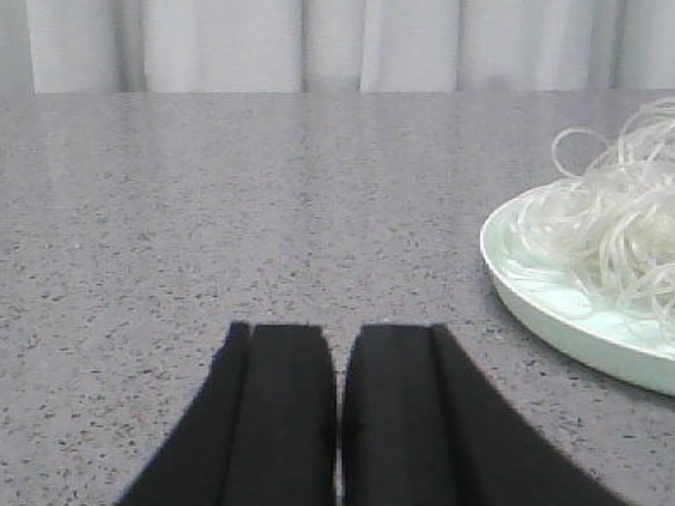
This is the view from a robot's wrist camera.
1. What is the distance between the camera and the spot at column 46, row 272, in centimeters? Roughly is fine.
38 cm.
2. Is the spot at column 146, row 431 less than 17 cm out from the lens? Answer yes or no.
No.
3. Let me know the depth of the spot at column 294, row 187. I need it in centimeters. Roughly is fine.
49 cm.
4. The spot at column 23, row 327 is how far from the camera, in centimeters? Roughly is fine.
34 cm.
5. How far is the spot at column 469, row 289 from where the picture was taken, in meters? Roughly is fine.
0.37 m.
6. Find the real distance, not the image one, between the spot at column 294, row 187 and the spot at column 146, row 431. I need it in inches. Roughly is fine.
9 in.
